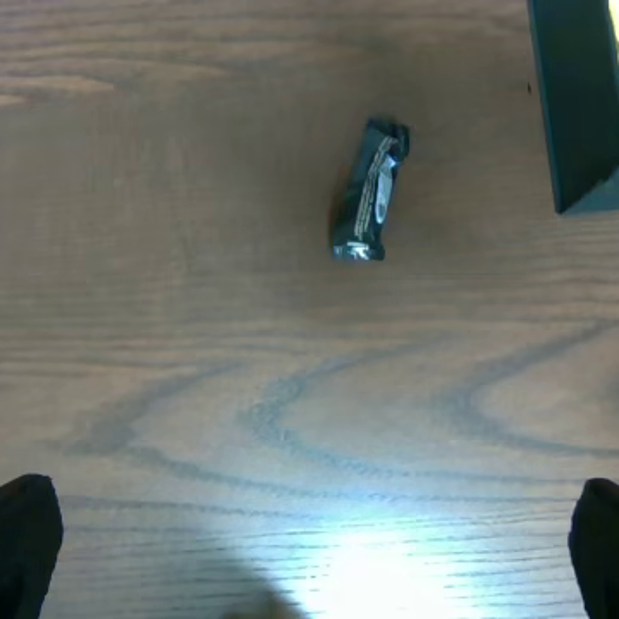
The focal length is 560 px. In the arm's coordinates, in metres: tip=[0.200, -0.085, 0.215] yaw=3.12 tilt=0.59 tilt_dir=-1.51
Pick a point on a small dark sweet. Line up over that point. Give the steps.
Small dark sweet: pixel (365, 205)
Going straight down, the gripper lands at: (329, 423)
Error right in the image ≈ 0.020 m
Error up in the image ≈ 0.119 m
Image right, in the arm's axes = (cos(yaw), sin(yaw)) = (cos(3.12), sin(3.12)) = (-1.000, 0.022)
Image up, in the arm's axes = (-sin(yaw), cos(yaw)) = (-0.022, -1.000)
Move = error right × image right + error up × image up = 0.020 × (-1.000, 0.022) + 0.119 × (-0.022, -1.000) = (-0.023, -0.119) m
New position = tip + move = (0.200, -0.085) + (-0.023, -0.119) = (0.177, -0.204) m
Length of the move = √((-0.023)² + (-0.119)²) = 0.121 m
Lined up to begin with (within 0.02 m)? 0.121 ≥ 0.02, so no
